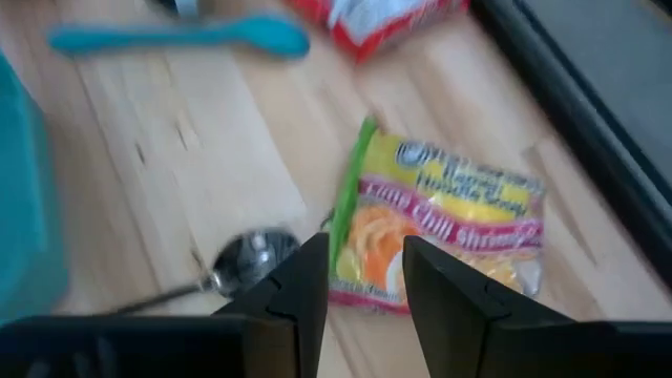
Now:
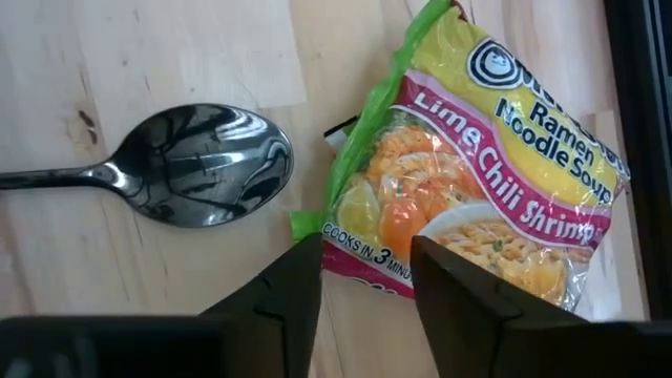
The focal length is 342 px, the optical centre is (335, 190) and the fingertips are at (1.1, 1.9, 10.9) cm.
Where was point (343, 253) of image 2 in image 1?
[344, 293]
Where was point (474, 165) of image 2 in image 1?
[412, 218]
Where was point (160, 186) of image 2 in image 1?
[235, 280]
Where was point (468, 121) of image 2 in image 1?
[401, 192]
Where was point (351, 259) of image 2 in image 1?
[349, 296]
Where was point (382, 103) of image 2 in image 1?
[349, 197]
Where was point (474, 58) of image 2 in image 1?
[397, 155]
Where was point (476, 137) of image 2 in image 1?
[407, 201]
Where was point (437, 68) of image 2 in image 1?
[376, 168]
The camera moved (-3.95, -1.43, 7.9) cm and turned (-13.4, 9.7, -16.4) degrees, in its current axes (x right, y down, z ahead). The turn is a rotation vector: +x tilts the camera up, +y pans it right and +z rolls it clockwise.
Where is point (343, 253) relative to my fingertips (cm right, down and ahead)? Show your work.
In image 1: (344, 293)
Lens distortion: small
Corrected for the turn = (344, 293) rotated by (13.4, -9.7, 16.4) degrees = (269, 202)
Parallax in x = 269 − 343 = -74 px
Pixels from centre = 269 − 335 = -66 px
Depth = (focal length × move right − pixels from centre × move ahead) ÷ parallax = (342 × (-3.95) − (-66) × 7.9) ÷ (-74) = (-1350.9 − (-521.4)) ÷ (-74) = -829.5 ÷ (-74) = 11.2 cm
Right of the camera = (x − centre x) × depth ÷ focal length = (343 − 335) × 11.2 ÷ 342 = 0.3 cm
Down from the camera = (y − centre y) × depth ÷ focal length = (253 − 190) × 11.2 ÷ 342 = 2.1 cm
Offset = (right, down, depth) − fingertips = (0.3, 2.1, 11.2) − (1.1, 1.9, 10.9) = (-0.8, 0.2, 0.3) cm
Would the fingertips close on that exact spot? yes
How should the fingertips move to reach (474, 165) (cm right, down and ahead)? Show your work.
In image 1: (412, 218)
Lens distortion: small
Corrected for the turn = (412, 218) rotated by (13.4, -9.7, 16.4) degrees = (354, 151)
Parallax in x = 354 − 474 = -120 px
Pixels from centre = 354 − 335 = 19 px
Depth = (focal length × move right − pixels from centre × move ahead) ÷ parallax = (342 × (-3.95) − 19 × 7.9) ÷ (-120) = (-1350.9 − 150.1) ÷ (-120) = -1501 ÷ (-120) = 12.5 cm
Right of the camera = (x − centre x) × depth ÷ focal length = (474 − 335) × 12.5 ÷ 342 = 5.1 cm
Down from the camera = (y − centre y) × depth ÷ focal length = (165 − 190) × 12.5 ÷ 342 = -0.9 cm
Offset = (right, down, depth) − fingertips = (5.1, -0.9, 12.5) − (1.1, 1.9, 10.9) = (4.0, -2.8, 1.6) cm
Would the fingertips close on that exact spot? no
